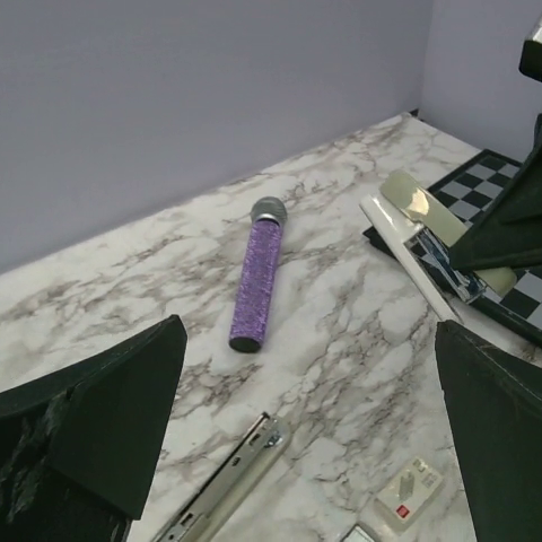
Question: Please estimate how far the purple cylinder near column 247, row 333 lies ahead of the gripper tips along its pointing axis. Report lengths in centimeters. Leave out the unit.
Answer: 16.9

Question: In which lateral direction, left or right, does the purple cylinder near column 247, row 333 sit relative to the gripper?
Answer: left

